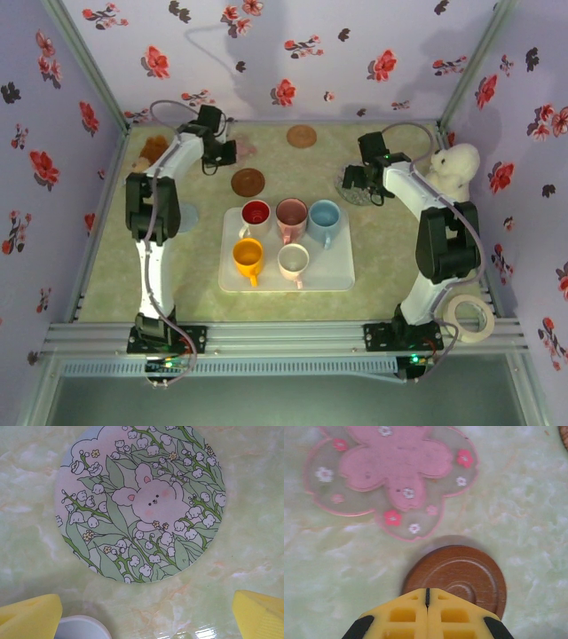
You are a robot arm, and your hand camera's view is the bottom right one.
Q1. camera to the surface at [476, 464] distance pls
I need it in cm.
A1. 17.6 cm.

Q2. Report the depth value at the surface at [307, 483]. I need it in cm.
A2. 13.7 cm.

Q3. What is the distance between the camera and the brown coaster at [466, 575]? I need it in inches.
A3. 6.7 in.

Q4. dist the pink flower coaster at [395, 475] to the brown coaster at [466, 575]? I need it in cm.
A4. 11.5 cm.

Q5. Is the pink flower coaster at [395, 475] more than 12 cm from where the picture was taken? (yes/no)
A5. Yes.

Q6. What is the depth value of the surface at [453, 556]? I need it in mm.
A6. 165 mm.

